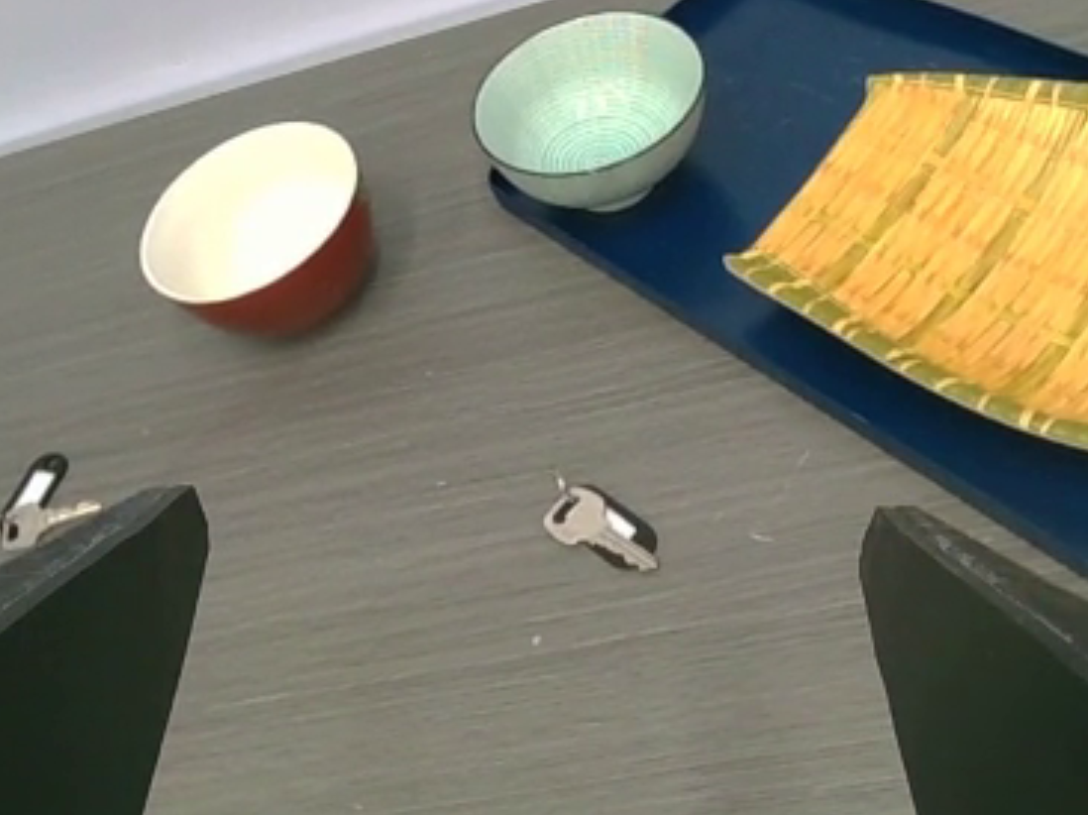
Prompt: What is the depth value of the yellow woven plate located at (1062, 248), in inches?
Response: roughly 18.5 inches

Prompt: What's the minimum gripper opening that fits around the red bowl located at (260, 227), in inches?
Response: roughly 4.5 inches

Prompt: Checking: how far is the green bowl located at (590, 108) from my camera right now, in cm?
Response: roughly 57.3 centimetres

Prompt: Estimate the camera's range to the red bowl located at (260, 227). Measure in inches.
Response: roughly 23.2 inches

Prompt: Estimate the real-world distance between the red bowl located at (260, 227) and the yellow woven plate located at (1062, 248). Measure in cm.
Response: roughly 37.5 centimetres

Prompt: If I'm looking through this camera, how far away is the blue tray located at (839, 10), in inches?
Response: roughly 23.9 inches

